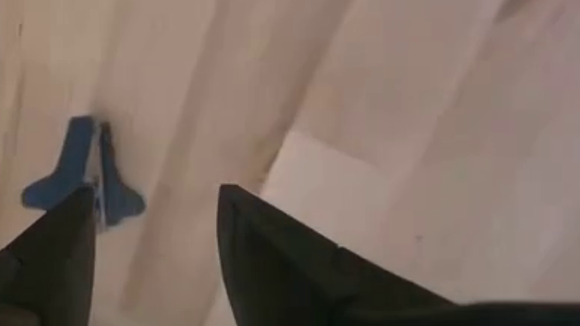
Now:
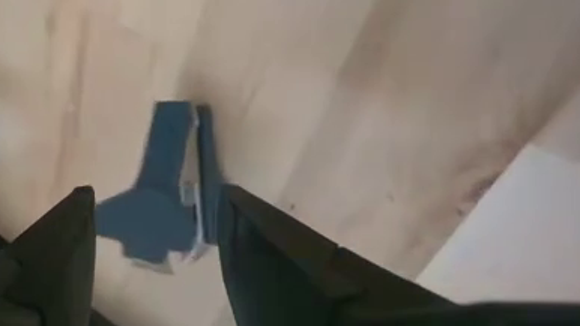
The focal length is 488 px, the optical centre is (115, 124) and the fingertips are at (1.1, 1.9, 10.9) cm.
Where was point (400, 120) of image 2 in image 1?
[221, 120]
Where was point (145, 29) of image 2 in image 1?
[64, 71]
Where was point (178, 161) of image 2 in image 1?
[84, 159]
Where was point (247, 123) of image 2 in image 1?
[133, 132]
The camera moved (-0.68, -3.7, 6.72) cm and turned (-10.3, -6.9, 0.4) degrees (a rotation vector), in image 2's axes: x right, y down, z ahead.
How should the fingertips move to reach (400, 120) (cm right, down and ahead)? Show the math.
Match in image 1: (221, 120)
Lens distortion: small
With the camera's turn undone = (221, 120) rotated by (10.3, 6.9, -0.4) degrees = (287, 28)
Parallax in x = 287 - 400 = -113 px
Pixels from centre = 287 - 115 = 172 px
Depth = (focal length * move right - pixels from centre * move ahead) / parallax = (488 * (-0.68) - 172 * 6.72) / (-113) = (-331.84 - 1155.84) / (-113) = -1487.68 / (-113) = 13.2 cm
Right of the camera = (x - centre x) * depth / focal length = (400 - 115) * 13.2 / 488 = 7.7 cm
Down from the camera = (y - centre y) * depth / focal length = (120 - 124) * 13.2 / 488 = -0.1 cm
From the fingertips = (right, down, depth) - fingertips = (7.7, -0.1, 13.2) - (1.1, 1.9, 10.9) = (6.6, -2.0, 2.3) cm
Between the fingers? no
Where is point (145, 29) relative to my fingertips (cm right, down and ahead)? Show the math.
Match in image 1: (64, 71)
Lens distortion: small
With the camera's turn undone = (64, 71) rotated by (10.3, 6.9, -0.4) degrees = (122, -20)
Parallax in y = -20 - 29 = -49 px
Pixels from centre = -20 - 124 = -144 px
Depth = (focal length * move down - pixels from centre * move ahead) / parallax = (488 * (-3.7) - (-144) * 6.72) / (-49) = (-1805.6 - (-967.68)) / (-49) = -837.92 / (-49) = 17.1 cm
Right of the camera = (x - centre x) * depth / focal length = (145 - 115) * 17.1 / 488 = 1.1 cm
Down from the camera = (y - centre y) * depth / focal length = (29 - 124) * 17.1 / 488 = -3.3 cm
From the fingertips = (right, down, depth) - fingertips = (1.1, -3.3, 17.1) - (1.1, 1.9, 10.9) = (0.0, -5.2, 6.2) cm
Between the fingers? no
